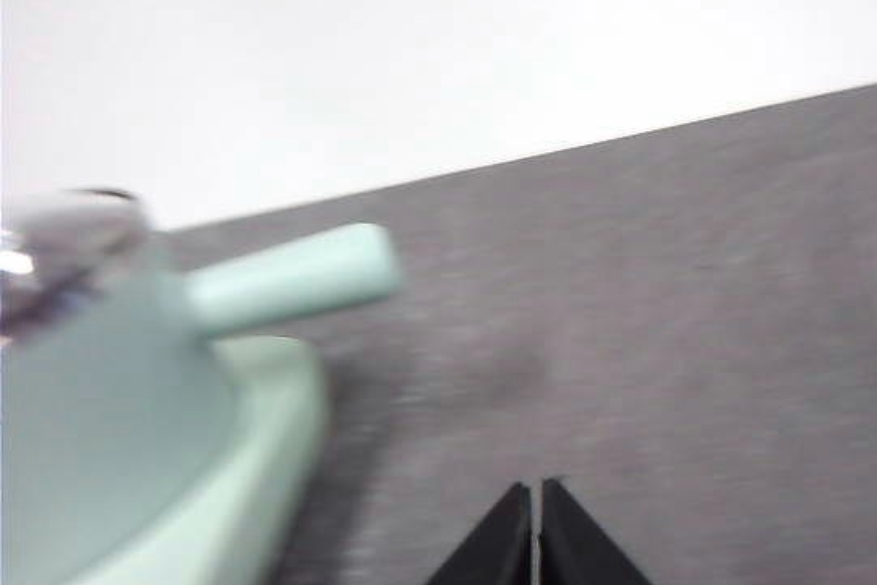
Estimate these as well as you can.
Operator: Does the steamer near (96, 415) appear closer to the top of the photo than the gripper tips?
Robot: yes
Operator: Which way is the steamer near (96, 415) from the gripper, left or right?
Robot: left
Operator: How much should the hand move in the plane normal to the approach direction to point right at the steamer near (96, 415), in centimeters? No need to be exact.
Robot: left 15 centimeters / down 4 centimeters
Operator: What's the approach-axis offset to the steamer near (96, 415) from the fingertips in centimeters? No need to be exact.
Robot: 11 centimeters
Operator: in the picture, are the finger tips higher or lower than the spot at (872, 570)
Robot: higher
